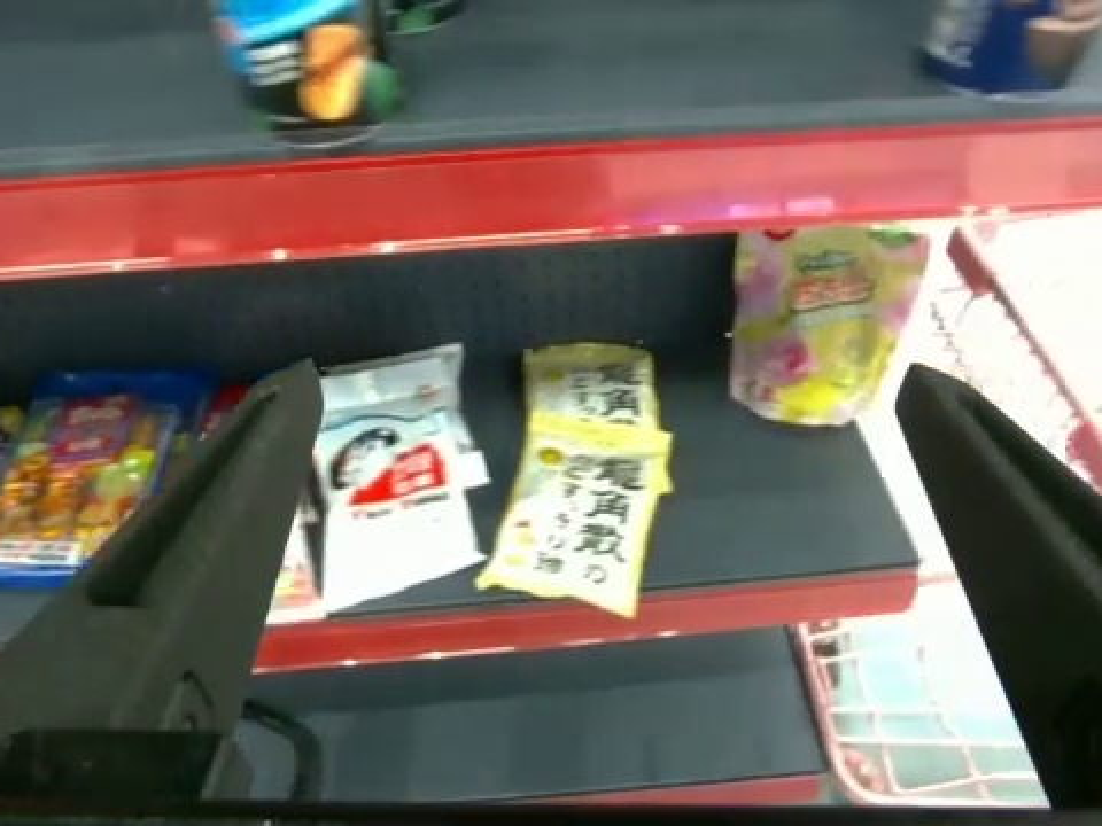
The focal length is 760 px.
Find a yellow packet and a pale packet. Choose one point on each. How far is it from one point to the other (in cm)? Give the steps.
Yellow packet: at (598, 480), depth ≈ 69.3 cm
Pale packet: at (825, 322), depth ≈ 70.7 cm
Difference across the image ≈ 25.8 cm
Depth difference = 70.7 - 69.3 = 1.4 cm
Straight-line distance = √(difference across the image² + depth difference²) = √(25.8² + 1.4²) = 25.8 cm
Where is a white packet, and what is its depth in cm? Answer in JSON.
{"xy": [391, 469], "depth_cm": 68.1}
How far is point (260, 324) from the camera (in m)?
0.771
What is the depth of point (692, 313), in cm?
80.3
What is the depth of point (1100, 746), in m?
0.079
